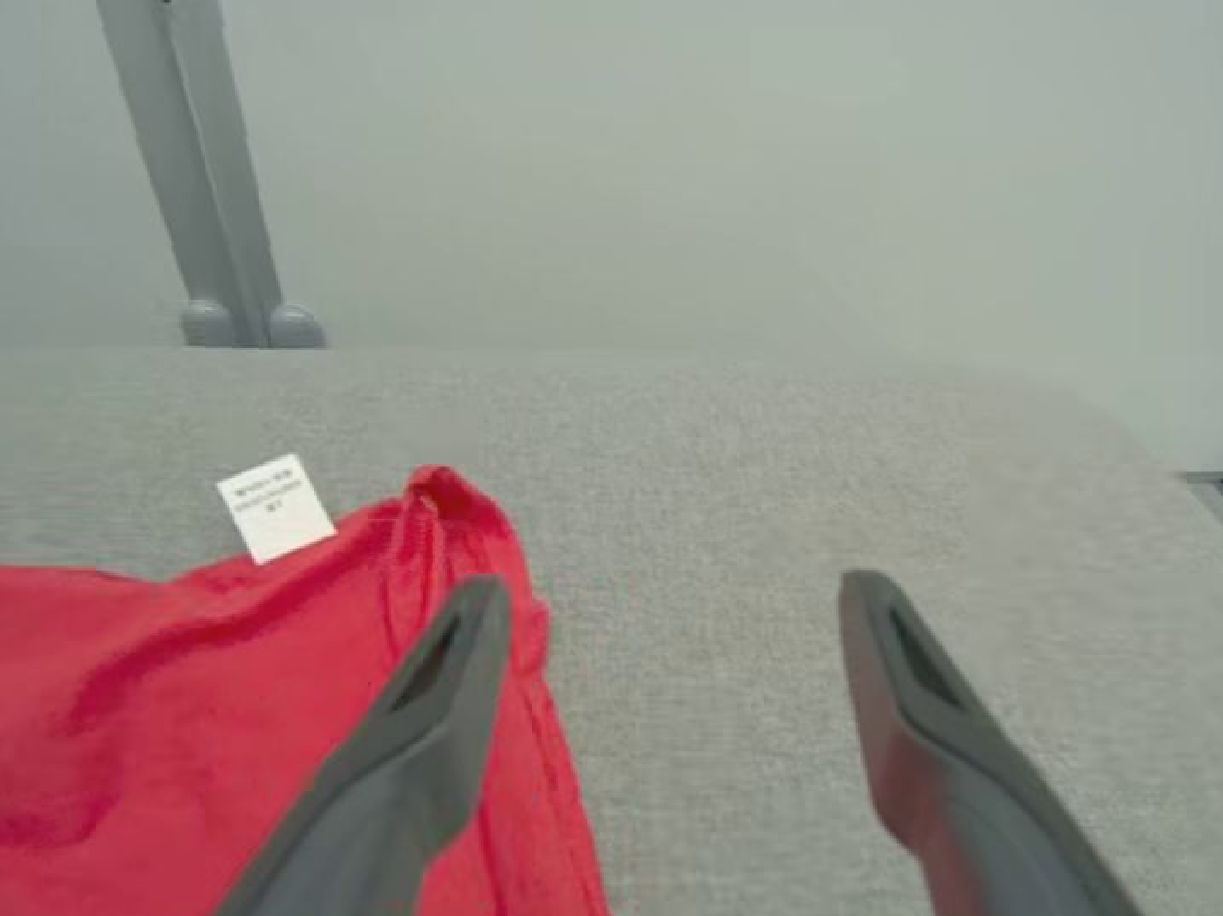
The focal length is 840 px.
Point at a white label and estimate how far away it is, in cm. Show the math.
Location: (273, 504)
Edges: (237, 527), (313, 489)
Size in the image = sqrt((313 - 237)**2 + (527 - 489)**2) = 85 px
Real size ~ 2.7 cm
Distance = focal length * real size / size in the image = 840 * 2.7 / 85 = 26.7 cm
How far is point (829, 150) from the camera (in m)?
0.62
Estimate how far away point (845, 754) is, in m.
0.24
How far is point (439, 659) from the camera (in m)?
0.09
